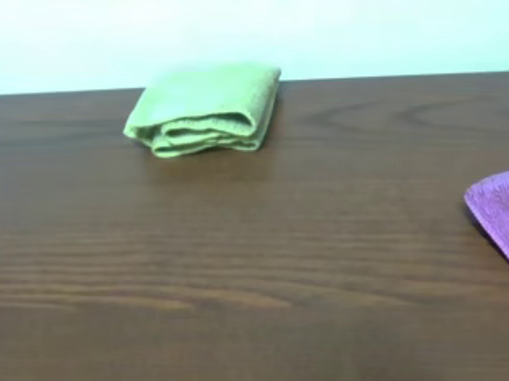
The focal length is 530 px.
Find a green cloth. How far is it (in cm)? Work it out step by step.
Pixel: (202, 111)
Opposite edges: (131, 115), (272, 104)
Size in pixels = √((272 - 131)² + (115 - 104)²) = 141 px
Physical size ≈ 12.5 cm
Depth = focal length · physical size / size in pixels = 530 · 12.5 / 141 = 47.0 cm
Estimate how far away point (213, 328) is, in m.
0.32
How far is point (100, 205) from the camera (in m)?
0.43
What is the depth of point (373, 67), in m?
0.60
